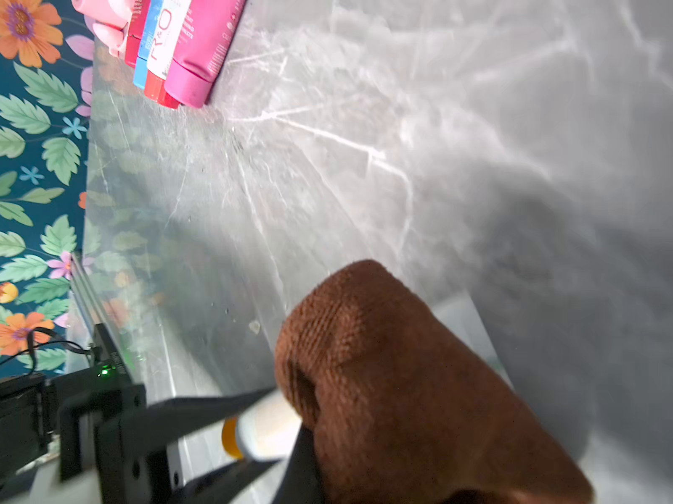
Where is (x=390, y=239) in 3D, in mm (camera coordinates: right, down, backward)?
(25, -6, -135)

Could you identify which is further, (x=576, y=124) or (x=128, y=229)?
(x=128, y=229)

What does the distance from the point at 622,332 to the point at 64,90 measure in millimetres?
740

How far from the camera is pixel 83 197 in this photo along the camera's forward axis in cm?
53.6

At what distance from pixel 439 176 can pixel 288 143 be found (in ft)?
0.31

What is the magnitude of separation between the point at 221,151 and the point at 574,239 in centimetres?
21.6

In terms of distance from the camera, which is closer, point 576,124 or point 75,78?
point 576,124

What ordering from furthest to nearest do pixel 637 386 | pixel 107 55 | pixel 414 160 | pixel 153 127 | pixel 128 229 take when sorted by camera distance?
pixel 107 55 > pixel 128 229 > pixel 153 127 > pixel 414 160 > pixel 637 386

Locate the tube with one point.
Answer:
(270, 427)

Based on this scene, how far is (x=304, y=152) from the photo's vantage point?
0.536 ft

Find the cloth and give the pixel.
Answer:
(398,392)

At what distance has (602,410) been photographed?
0.313 feet

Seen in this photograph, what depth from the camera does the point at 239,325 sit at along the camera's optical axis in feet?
0.69

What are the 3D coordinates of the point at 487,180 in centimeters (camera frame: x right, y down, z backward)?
(5.7, -2.5, -11.0)

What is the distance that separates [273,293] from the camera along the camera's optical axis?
0.18m

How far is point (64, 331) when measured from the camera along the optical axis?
60.3 cm

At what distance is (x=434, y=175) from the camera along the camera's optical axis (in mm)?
121

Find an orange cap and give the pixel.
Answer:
(229, 438)

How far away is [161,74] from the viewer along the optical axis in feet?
0.69

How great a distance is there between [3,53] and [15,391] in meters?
0.47
